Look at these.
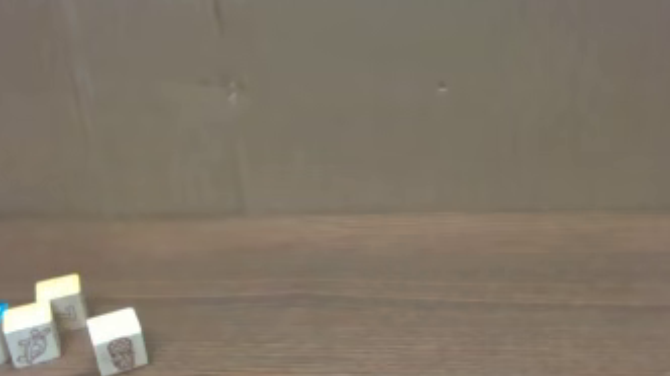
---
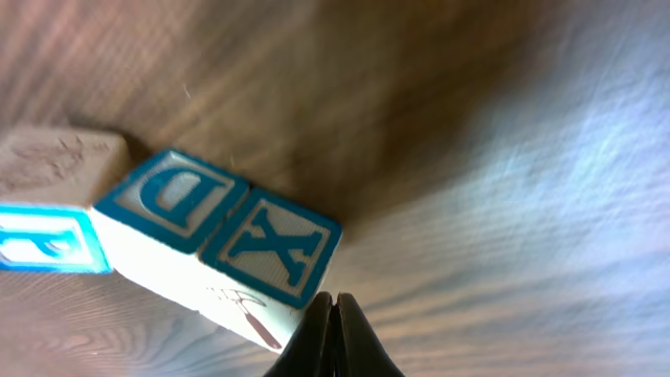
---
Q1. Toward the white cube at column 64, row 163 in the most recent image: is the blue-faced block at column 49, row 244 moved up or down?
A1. up

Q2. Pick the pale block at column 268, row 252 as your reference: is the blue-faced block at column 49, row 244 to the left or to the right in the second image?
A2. left

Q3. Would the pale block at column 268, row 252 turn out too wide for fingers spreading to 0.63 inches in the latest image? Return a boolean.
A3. true

